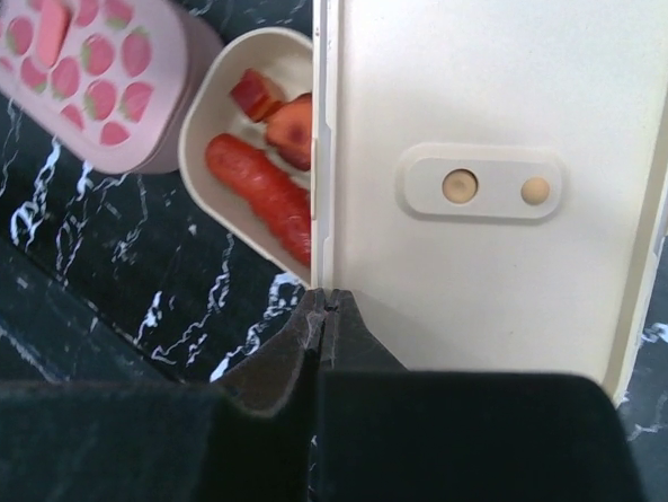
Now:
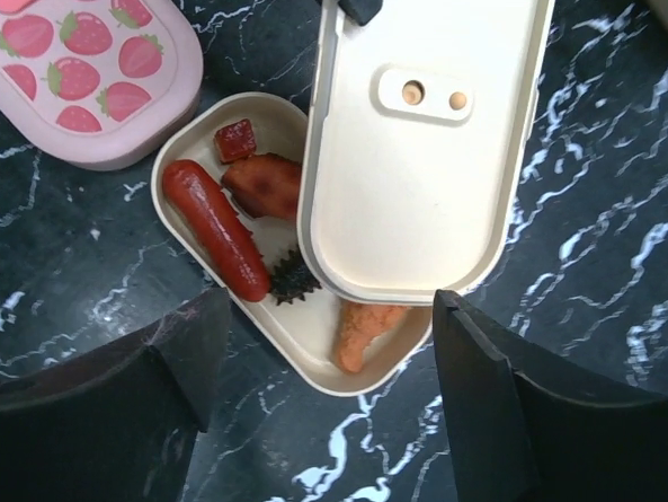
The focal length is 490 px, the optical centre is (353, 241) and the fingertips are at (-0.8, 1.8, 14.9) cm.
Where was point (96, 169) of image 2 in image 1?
[158, 171]
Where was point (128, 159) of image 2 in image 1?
[171, 153]
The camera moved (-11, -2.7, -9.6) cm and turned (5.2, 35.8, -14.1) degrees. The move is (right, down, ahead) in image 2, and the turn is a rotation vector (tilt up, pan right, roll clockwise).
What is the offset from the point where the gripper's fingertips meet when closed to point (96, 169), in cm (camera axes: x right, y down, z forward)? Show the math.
Same point in image 1: (158, 171)
Lens distortion: small
With the camera's turn undone = (158, 171) rotated by (-5.2, -35.8, 14.1) degrees = (-353, 55)
Shift in x = -353 - 96 = -449 px
Pixels from centre = -353 - 353 = -706 px
Depth = (focal length · move right - pixels from centre · move ahead) / shift = (490 · (-11) - (-706) · (-9.6)) / (-449) = (-5390 - 6777.6) / (-449) = -12167.6 / (-449) = 27.1 cm
Right of the camera = (x - centre x) · depth / focal length = (96 - 353) · 27.1 / 490 = -14.2 cm
Down from the camera = (y - centre y) · depth / focal length = (169 - 241) · 27.1 / 490 = -4.0 cm
From the fingertips = (right, down, depth) - fingertips = (-14.2, -4.0, 27.1) - (-0.8, 1.8, 14.9) = (-13.4, -5.8, 12.2) cm
Between the fingers? no
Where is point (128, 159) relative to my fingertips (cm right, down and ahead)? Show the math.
Same point in image 1: (171, 153)
Lens distortion: small
With the camera's turn undone = (171, 153) rotated by (-5.2, -35.8, 14.1) degrees = (-308, 39)
Shift in x = -308 - 128 = -436 px
Pixels from centre = -308 - 353 = -661 px
Depth = (focal length · move right - pixels from centre · move ahead) / shift = (490 · (-11) - (-661) · (-9.6)) / (-436) = (-5390 - 6345.6) / (-436) = -11735.6 / (-436) = 26.9 cm
Right of the camera = (x - centre x) · depth / focal length = (128 - 353) · 26.9 / 490 = -12.4 cm
Down from the camera = (y - centre y) · depth / focal length = (159 - 241) · 26.9 / 490 = -4.5 cm
From the fingertips = (right, down, depth) - fingertips = (-12.4, -4.5, 26.9) - (-0.8, 1.8, 14.9) = (-11.6, -6.3, 12.0) cm
Between the fingers? no
